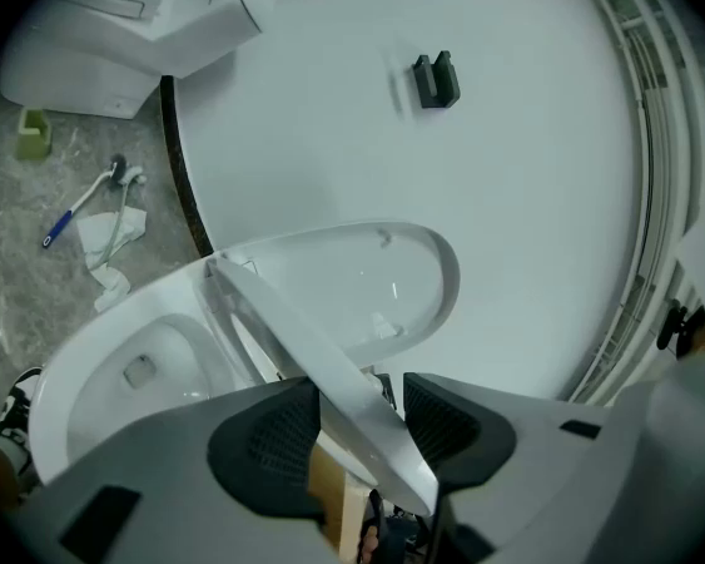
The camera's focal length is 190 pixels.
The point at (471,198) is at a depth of 56.1 cm.
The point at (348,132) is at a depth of 51.6 cm.
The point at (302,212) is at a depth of 63.8 cm.
